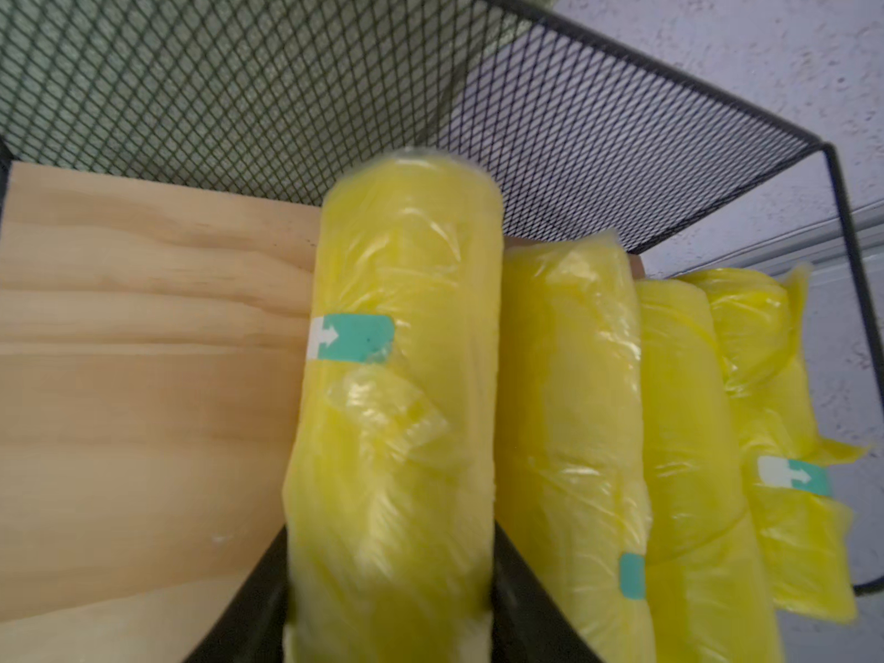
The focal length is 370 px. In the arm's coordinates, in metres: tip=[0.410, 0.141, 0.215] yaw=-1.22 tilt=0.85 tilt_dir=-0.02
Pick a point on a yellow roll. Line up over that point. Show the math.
Yellow roll: pixel (388, 487)
Where the gripper would land: (391, 536)
Offset right in the picture ≈ -0.012 m
Offset up in the picture ≈ 0.013 m
Picture right, in the arm's axes = (cos(yaw), sin(yaw)) = (cos(-1.22), sin(-1.22)) = (0.344, -0.939)
Picture up, in the arm's axes = (-sin(yaw), cos(yaw)) = (0.939, 0.344)
Move = offset right × picture right + offset up × picture up = -0.012 × (0.344, -0.939) + 0.013 × (0.939, 0.344) = (0.008, 0.016) m
New position = tip + move = (0.410, 0.141) + (0.008, 0.016) = (0.418, 0.157) m
Distance to move = √(0.008² + 0.016²) = 0.018 m
Lined up before the move (within 0.02 m)? 0.018 < 0.02, so yes
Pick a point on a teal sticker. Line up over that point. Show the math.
Teal sticker: pixel (347, 337)
Where the gripper would land: (391, 536)
Offset right in the picture ≈ -0.020 m
Offset up in the picture ≈ 0.041 m
Picture right, in the arm's axes = (cos(yaw), sin(yaw)) = (cos(-1.22), sin(-1.22)) = (0.344, -0.939)
Picture up, in the arm's axes = (-sin(yaw), cos(yaw)) = (0.939, 0.344)
Move = offset right × picture right + offset up × picture up = -0.020 × (0.344, -0.939) + 0.041 × (0.939, 0.344) = (0.032, 0.033) m
New position = tip + move = (0.410, 0.141) + (0.032, 0.033) = (0.442, 0.174) m
Distance to move = √(0.032² + 0.033²) = 0.046 m
Lined up before the move (within 0.02 m)? 0.046 ≥ 0.02, so no
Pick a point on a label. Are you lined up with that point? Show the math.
Label: pixel (782, 473)
Where the gripper would land: (391, 536)
Offset right in the picture ≈ 0.158 m
Offset up in the picture ≈ 0.012 m
Picture right, in the arm's axes = (cos(yaw), sin(yaw)) = (cos(-1.22), sin(-1.22)) = (0.344, -0.939)
Picture up, in the arm's axes = (-sin(yaw), cos(yaw)) = (0.939, 0.344)
Move = offset right × picture right + offset up × picture up = 0.158 × (0.344, -0.939) + 0.012 × (0.939, 0.344) = (0.066, -0.144) m
New position = tip + move = (0.410, 0.141) + (0.066, -0.144) = (0.476, -0.003) m
Distance to move = √(0.066² + (-0.144)²) = 0.158 m
Lined up (within 0.02 m)? 0.158 ≥ 0.02, so no
